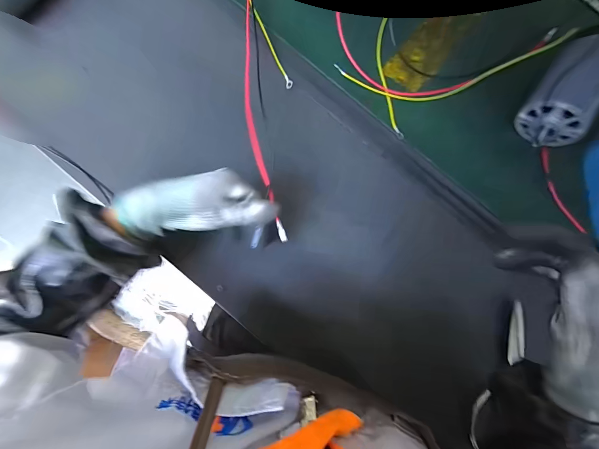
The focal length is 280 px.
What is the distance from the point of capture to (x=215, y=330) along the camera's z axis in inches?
16.75

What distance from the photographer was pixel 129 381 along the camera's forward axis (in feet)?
0.682

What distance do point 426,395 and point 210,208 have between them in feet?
1.123

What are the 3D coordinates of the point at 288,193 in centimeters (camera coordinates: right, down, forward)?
(-1.5, -4.2, 39.4)

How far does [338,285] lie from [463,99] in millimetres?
336

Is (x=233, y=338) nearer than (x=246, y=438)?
No

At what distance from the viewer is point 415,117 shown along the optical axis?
1.359 feet

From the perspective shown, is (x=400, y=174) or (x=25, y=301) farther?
(x=400, y=174)

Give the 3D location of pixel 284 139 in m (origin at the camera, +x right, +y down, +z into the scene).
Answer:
(-0.021, -0.119, 0.397)

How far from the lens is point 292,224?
0.388 meters

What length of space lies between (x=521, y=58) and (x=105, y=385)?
0.600 m

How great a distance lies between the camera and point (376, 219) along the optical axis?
15.30 inches

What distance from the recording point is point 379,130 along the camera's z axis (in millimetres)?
410

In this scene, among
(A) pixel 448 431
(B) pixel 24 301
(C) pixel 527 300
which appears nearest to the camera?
(B) pixel 24 301

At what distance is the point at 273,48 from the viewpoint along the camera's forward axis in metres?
0.410

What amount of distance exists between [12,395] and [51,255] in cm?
12.0

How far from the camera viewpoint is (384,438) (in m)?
0.218

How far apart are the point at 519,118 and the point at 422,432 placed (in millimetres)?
434

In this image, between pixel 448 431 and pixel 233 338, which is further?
pixel 233 338

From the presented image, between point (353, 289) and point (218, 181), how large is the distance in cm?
22.5

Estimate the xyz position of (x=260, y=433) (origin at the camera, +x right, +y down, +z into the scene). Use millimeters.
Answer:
(-25, 135, 184)

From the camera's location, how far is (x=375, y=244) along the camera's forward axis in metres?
0.390

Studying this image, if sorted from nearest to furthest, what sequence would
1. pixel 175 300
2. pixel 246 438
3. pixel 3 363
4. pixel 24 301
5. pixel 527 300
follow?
pixel 246 438
pixel 3 363
pixel 24 301
pixel 527 300
pixel 175 300
